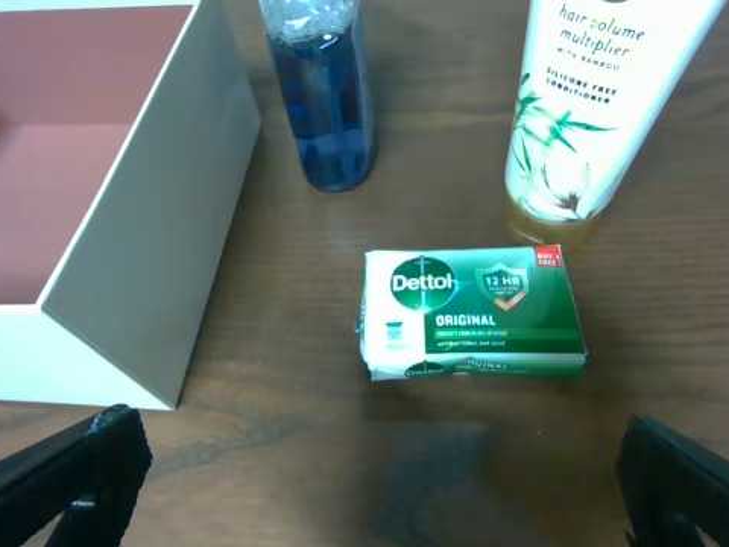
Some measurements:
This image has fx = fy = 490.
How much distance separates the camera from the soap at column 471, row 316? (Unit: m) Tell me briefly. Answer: 0.192 meters from the camera.
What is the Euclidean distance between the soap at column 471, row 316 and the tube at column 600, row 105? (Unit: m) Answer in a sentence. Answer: I'd say 0.088 meters.
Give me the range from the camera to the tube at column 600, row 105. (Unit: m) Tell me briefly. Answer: Looks like 0.166 meters.
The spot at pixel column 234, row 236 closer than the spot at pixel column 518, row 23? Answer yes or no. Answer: Yes
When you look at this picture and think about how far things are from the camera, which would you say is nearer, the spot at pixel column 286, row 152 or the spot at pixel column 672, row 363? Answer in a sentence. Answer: The spot at pixel column 672, row 363 is nearer the lens.
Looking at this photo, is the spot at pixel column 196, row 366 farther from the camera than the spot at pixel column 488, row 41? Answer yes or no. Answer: No
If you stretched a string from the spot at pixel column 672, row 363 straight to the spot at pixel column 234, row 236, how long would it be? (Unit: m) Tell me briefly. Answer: Around 0.218 meters, point to point.
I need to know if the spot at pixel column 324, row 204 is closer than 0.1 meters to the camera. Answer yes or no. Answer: No
